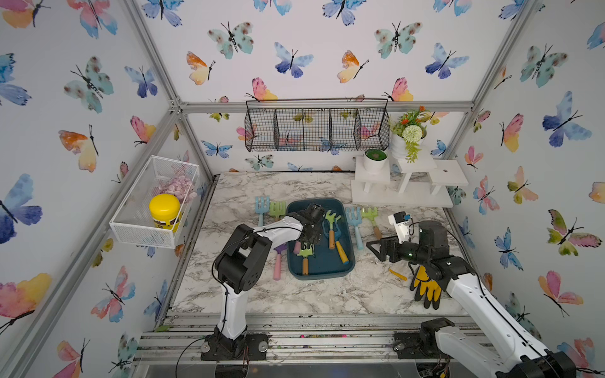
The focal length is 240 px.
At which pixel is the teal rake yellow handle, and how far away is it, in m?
(344, 257), 0.927 m
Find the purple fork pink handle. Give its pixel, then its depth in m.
(277, 266), 0.913 m
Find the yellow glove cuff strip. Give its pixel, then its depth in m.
(403, 277), 0.885 m
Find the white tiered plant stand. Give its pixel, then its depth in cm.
(421, 182), 122.4 cm
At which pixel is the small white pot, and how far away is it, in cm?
(374, 160), 96.5 cm
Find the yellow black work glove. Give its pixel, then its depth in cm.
(422, 286), 86.1 cm
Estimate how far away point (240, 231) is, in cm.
55.0
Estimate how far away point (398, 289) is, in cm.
87.5
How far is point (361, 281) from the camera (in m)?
0.891
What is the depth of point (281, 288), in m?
0.878
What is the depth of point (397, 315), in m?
0.838
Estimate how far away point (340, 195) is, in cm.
116.1
